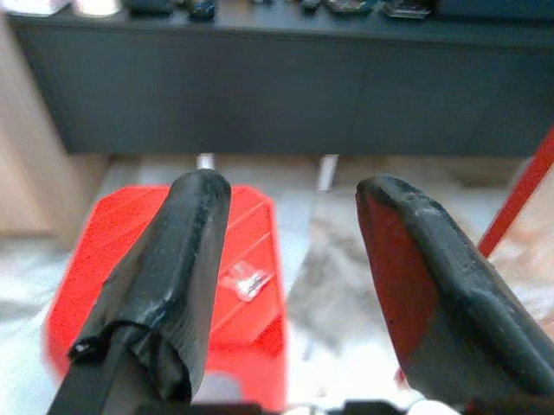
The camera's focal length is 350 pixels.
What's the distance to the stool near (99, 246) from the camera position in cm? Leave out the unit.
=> 46.0
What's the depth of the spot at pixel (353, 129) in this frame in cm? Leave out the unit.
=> 93.8
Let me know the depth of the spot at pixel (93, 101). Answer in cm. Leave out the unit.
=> 85.0
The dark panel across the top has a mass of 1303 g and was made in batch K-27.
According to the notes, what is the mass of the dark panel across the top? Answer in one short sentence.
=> The dark panel has a mass of 1303 g.
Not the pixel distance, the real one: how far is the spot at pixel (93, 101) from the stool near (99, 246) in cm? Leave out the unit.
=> 53.7
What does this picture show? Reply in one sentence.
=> Two dark gripper fingers reach over a pale floor, with a red plastic surface holding a small shiny item on the left and a long dark panel across the top.
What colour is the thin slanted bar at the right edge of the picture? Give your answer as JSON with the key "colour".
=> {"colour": "red"}
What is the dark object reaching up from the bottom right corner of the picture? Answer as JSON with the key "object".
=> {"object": "gripper finger"}
